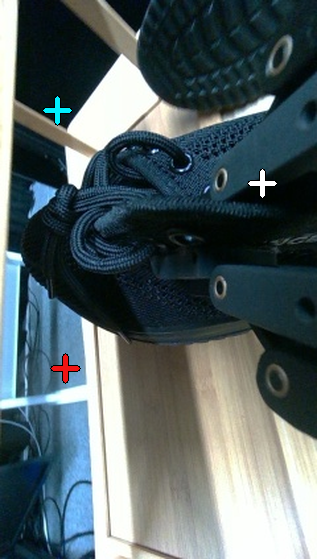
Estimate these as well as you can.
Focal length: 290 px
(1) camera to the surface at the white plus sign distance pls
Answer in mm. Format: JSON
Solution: {"answer_mm": 62}
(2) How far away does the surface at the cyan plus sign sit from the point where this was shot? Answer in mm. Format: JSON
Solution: {"answer_mm": 933}
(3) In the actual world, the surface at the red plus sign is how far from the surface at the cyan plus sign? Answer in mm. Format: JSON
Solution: {"answer_mm": 1221}
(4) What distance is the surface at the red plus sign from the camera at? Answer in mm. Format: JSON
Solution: {"answer_mm": 1549}
